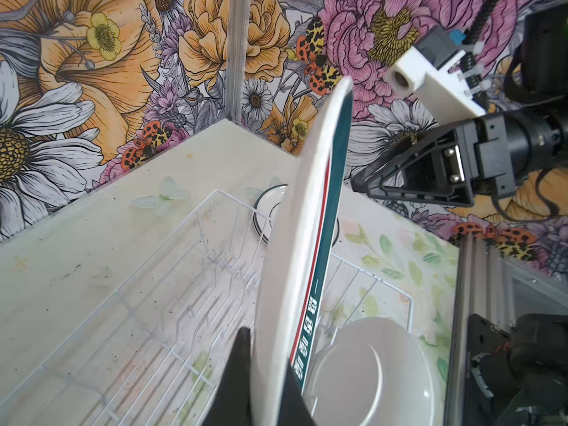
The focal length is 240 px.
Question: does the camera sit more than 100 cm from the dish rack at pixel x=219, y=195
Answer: nope

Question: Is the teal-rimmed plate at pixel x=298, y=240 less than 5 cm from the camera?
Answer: nope

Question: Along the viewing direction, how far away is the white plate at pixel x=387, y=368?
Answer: 26.2 cm

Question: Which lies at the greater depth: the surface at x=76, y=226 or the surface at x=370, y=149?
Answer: the surface at x=370, y=149

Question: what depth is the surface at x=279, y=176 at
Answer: 62.0 cm

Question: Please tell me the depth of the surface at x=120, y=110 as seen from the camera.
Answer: 45.6 cm

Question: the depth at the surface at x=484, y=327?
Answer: 47.4 cm

